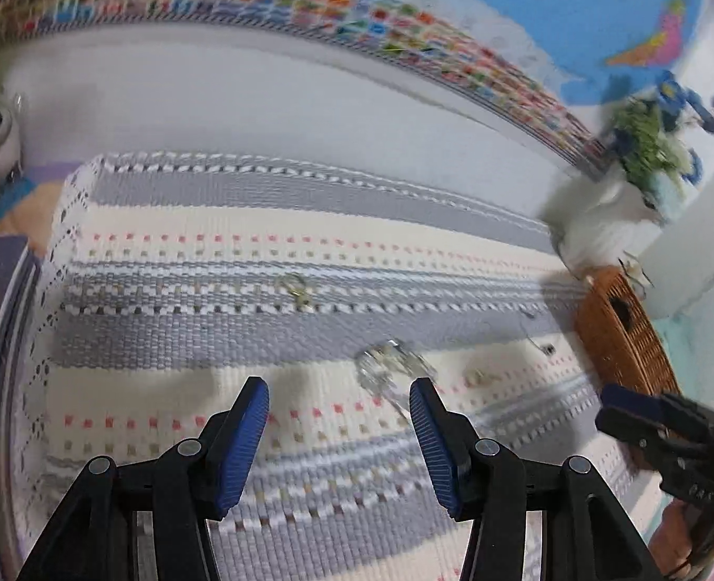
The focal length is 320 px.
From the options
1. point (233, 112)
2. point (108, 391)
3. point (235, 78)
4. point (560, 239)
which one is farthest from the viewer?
point (560, 239)

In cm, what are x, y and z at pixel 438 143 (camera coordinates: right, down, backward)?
(8.6, -15.3, -30.7)

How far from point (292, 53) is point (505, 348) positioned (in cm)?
30.4

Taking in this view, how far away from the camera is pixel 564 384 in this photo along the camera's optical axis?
0.888 feet

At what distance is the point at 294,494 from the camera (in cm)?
14.0

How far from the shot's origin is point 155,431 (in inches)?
5.09

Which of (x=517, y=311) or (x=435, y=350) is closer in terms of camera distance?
(x=435, y=350)

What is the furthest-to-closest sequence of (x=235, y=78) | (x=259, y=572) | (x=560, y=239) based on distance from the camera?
(x=560, y=239), (x=235, y=78), (x=259, y=572)

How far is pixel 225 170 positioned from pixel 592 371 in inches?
17.38

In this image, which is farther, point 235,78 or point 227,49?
point 235,78

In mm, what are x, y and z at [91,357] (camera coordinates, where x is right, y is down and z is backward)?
(-146, 36, -132)

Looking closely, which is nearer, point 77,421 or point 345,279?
point 77,421

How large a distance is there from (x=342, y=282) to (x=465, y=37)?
24.3 centimetres

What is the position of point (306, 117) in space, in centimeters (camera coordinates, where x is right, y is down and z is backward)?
(-4.3, -15.1, -25.2)

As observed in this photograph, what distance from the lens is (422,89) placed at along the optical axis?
0.823 ft

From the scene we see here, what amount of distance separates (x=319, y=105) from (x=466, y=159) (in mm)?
178

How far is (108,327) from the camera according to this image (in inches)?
5.74

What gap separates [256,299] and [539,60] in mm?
351

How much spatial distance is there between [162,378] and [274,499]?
8.7 centimetres

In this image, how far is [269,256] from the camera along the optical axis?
0.710 ft

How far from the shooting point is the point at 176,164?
0.219 meters

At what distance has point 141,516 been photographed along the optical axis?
0.328 ft

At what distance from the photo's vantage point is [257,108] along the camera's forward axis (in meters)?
0.232
